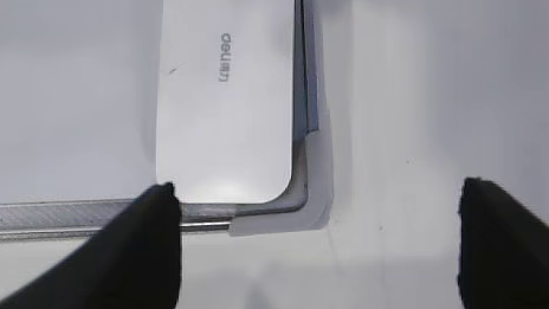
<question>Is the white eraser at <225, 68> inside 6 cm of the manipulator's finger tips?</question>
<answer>no</answer>
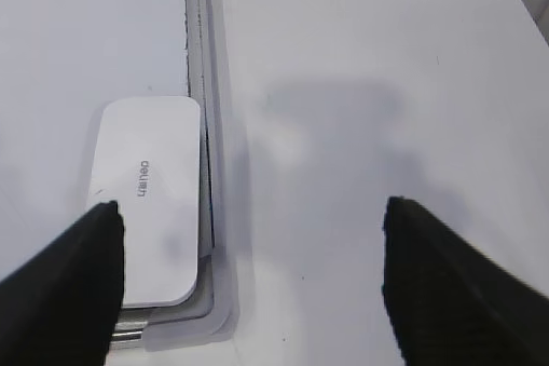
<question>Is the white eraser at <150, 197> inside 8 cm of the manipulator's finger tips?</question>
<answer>no</answer>
